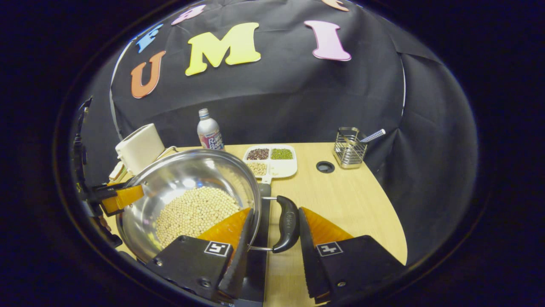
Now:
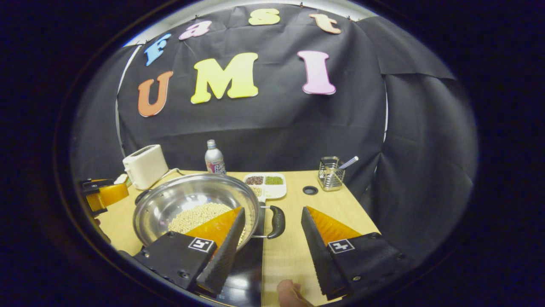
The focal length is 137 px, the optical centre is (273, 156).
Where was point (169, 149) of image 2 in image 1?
[165, 126]
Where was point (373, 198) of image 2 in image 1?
[386, 178]
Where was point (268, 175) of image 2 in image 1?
[275, 147]
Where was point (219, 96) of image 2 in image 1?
[216, 65]
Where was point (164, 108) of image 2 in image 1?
[157, 85]
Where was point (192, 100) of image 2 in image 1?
[187, 73]
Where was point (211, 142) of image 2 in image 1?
[203, 111]
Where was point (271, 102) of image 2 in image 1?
[276, 66]
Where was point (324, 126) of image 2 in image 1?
[338, 94]
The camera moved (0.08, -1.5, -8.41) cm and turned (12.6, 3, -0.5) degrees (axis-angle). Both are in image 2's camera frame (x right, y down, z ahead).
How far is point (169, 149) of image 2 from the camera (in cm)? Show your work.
Match in image 1: (165, 126)
Lens distortion: too large to triangulate
Depth by eye: about 66.5 cm
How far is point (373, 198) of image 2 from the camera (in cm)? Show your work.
Match in image 1: (386, 178)
Lens distortion: too large to triangulate
Depth by eye: about 68.4 cm
